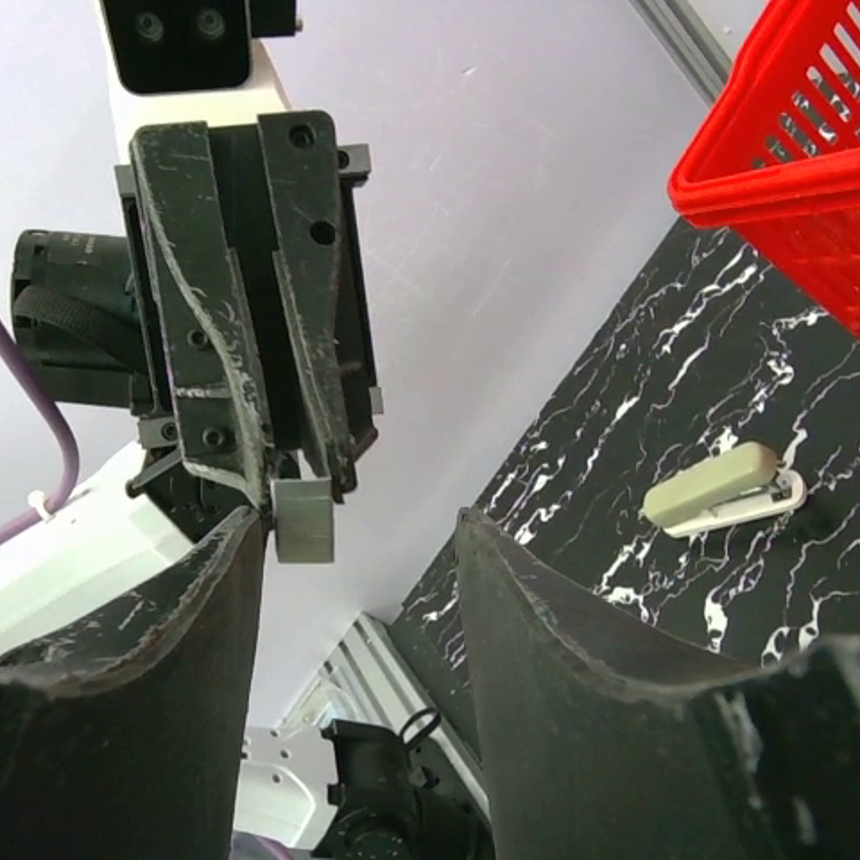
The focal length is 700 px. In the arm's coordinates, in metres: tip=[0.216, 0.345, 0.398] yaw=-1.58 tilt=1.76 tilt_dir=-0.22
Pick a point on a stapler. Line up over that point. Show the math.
Stapler: at (744, 484)
Going straight down, the gripper lands at: (362, 529)
Offset right in the picture ≈ 0.028 m
Offset up in the picture ≈ 0.263 m
Picture right, in the arm's axes = (cos(yaw), sin(yaw)) = (cos(-1.58), sin(-1.58)) = (-0.009, -1.000)
Picture up, in the arm's axes = (-sin(yaw), cos(yaw)) = (1.000, -0.009)
Move = offset right * picture right + offset up * picture up = 0.028 * (-0.009, -1.000) + 0.263 * (1.000, -0.009) = (0.263, -0.030) m
Target = tip + move = (0.216, 0.345) + (0.263, -0.030) = (0.479, 0.315) m
Length of the move = sqrt(0.263^2 + (-0.030)^2) = 0.265 m
Already lined up (within 0.02 m)? 0.265 >= 0.02, so no
